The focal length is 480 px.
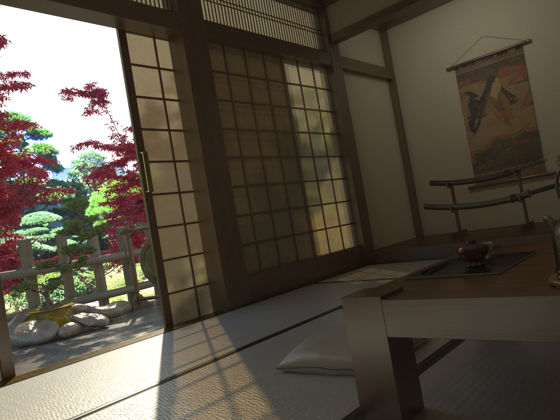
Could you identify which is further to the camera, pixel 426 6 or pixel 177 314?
pixel 426 6

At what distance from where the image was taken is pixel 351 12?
5.20m

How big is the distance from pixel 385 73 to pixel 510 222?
7.84ft

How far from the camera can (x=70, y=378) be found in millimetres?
2454

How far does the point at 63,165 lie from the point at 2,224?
3.87 meters

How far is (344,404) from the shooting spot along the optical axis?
1505 millimetres

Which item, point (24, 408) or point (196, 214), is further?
point (196, 214)

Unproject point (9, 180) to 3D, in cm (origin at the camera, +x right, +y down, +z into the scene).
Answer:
(-485, -52, 870)

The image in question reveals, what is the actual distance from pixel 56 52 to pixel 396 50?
22.2ft

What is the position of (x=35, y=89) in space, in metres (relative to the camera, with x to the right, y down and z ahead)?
(-4.63, -2.29, 9.20)

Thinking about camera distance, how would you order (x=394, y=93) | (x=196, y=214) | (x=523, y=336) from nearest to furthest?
1. (x=523, y=336)
2. (x=196, y=214)
3. (x=394, y=93)

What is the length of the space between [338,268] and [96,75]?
7.37 meters

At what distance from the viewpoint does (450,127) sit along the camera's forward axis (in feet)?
19.6

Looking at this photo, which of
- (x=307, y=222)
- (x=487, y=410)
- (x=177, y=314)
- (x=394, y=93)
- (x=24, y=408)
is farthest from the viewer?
(x=394, y=93)

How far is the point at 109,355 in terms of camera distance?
9.37 feet

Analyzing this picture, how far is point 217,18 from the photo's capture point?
13.9 ft

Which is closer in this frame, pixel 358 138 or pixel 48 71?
pixel 358 138

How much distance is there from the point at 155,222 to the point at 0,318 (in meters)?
1.19

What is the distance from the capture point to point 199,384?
1.98 m

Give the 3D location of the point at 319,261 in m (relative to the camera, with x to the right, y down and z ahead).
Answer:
(0.39, 0.50, 4.73)

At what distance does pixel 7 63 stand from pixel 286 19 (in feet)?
21.3

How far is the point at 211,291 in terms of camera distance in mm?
3857

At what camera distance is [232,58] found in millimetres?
4317
